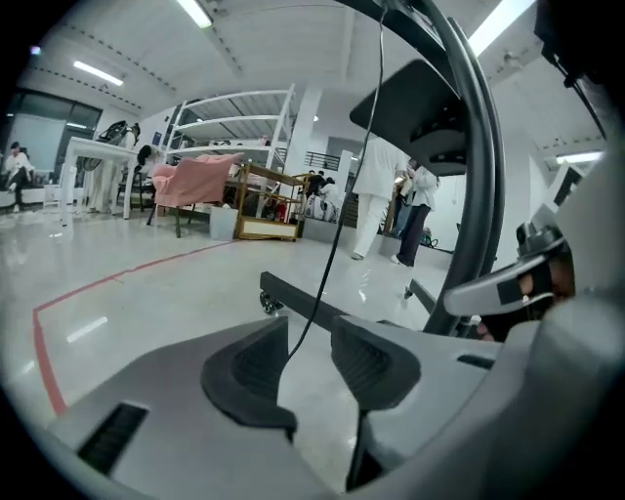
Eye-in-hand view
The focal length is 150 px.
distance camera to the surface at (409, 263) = 177.2 centimetres.
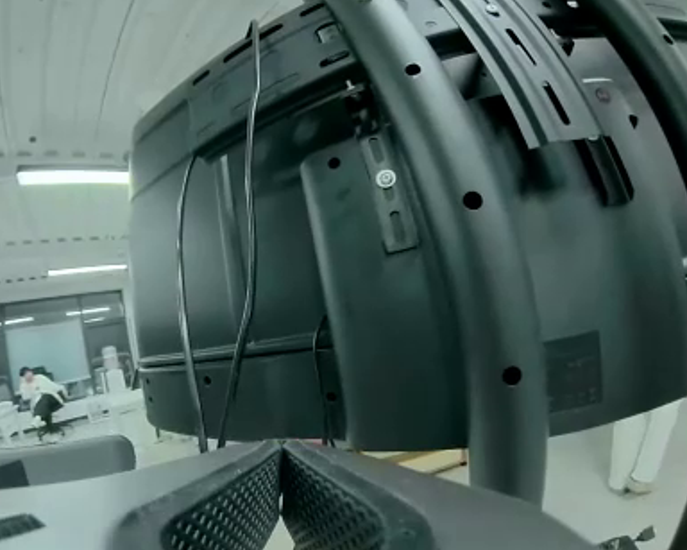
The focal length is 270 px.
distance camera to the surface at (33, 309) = 278.9 centimetres.
